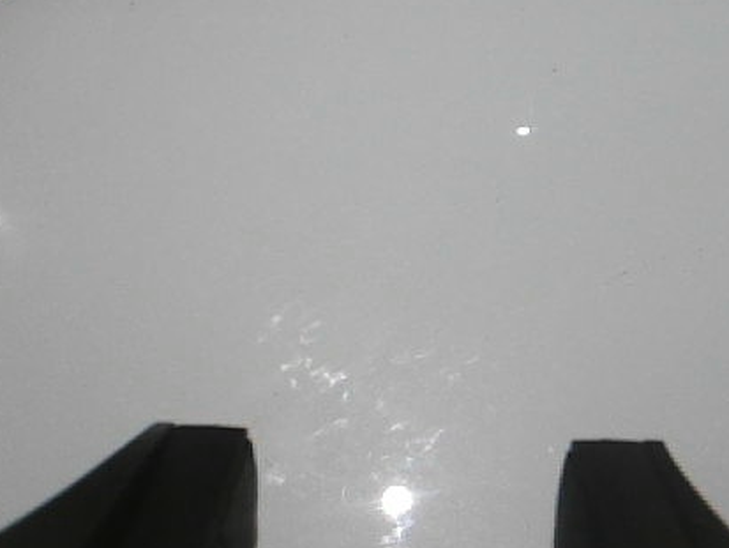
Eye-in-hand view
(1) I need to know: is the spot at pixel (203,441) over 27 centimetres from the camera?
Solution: no
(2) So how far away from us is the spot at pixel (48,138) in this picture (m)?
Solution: Depth: 0.636 metres.
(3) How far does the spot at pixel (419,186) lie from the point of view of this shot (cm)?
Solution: Approximately 54.2 centimetres.
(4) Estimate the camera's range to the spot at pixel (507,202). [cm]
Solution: 52.0 centimetres from the camera.
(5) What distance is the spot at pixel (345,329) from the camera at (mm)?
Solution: About 467 millimetres.
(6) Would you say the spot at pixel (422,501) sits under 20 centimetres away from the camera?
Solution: no
